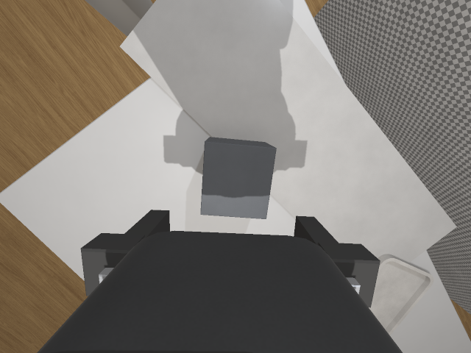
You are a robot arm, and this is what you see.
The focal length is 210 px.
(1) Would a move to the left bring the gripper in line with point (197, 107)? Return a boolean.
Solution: True
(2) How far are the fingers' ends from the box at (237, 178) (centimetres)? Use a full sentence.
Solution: The box at (237, 178) lies roughly 11.7 cm from the fingertips.
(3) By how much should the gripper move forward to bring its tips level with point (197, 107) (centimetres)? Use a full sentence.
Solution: Along the gripper's pointing direction, point (197, 107) lies ahead of the fingertips by 19.1 cm.
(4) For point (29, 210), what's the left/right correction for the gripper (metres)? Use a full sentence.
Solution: The off-center distance of point (29, 210) from the gripper centerline is 0.345 m left.
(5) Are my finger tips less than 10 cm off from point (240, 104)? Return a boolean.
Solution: False
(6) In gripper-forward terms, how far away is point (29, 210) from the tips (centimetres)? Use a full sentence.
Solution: The axial distance from the jaws to point (29, 210) is 19.0 cm.
